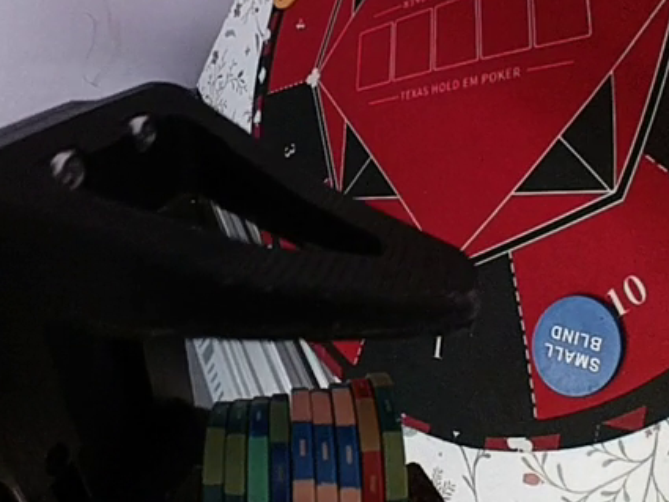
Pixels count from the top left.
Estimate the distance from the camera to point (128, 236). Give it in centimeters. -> Around 6.7 centimeters.
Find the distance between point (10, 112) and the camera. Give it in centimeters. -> Around 59.0 centimeters.
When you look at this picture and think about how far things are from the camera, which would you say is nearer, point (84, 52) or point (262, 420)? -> Point (262, 420).
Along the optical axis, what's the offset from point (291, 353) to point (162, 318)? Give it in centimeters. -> Around -35.4 centimeters.
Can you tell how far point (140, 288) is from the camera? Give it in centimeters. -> Around 6.7 centimeters.
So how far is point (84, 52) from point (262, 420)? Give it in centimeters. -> Around 62.9 centimeters.
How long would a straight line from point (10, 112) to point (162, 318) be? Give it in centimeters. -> Around 68.0 centimeters.
